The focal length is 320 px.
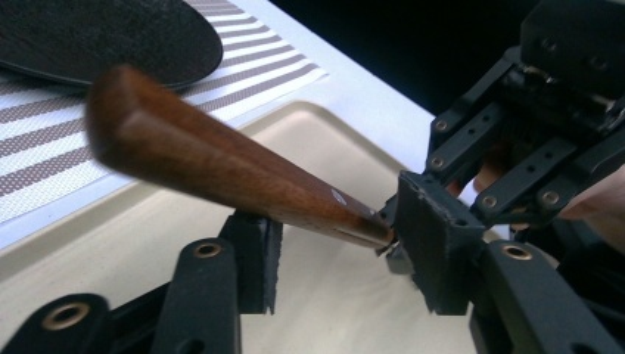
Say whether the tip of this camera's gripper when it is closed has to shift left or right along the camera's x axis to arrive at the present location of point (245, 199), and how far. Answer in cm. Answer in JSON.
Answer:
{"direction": "left", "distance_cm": 2.4}

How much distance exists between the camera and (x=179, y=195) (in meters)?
0.193

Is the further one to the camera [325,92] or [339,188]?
[325,92]

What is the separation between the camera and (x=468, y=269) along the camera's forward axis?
0.074 metres

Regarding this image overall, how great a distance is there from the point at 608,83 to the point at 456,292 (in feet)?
0.396

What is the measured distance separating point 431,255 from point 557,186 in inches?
3.44

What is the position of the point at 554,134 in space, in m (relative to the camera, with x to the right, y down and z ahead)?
(0.110, -0.019, 0.144)

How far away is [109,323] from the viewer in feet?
0.177

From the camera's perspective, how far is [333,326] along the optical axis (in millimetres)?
182

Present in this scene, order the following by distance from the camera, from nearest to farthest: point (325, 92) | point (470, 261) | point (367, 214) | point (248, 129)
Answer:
point (470, 261) < point (367, 214) < point (248, 129) < point (325, 92)

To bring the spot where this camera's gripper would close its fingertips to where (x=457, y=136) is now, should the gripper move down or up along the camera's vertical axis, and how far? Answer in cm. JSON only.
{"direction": "up", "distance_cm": 2.8}

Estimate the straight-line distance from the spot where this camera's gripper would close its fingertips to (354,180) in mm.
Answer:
178

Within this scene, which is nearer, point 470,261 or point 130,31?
point 470,261

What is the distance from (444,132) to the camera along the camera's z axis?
6.30 inches

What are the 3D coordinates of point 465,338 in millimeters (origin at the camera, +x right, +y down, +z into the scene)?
(106, 112, 221)

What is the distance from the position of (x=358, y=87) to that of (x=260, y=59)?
5.78 inches

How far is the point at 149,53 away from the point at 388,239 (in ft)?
0.815

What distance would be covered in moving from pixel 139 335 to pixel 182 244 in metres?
0.121

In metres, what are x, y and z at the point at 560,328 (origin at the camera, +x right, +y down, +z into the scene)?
(0.038, 0.023, 0.049)

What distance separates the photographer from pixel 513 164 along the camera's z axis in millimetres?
177

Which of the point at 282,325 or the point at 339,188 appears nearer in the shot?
the point at 282,325

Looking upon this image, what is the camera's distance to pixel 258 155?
0.068 m

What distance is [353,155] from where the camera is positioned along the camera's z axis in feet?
1.042

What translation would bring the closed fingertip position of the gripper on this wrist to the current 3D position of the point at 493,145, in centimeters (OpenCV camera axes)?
(8.7, -2.5, 5.6)

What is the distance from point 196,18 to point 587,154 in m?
0.340

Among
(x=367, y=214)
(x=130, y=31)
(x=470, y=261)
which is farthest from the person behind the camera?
(x=130, y=31)

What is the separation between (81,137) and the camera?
0.193 metres
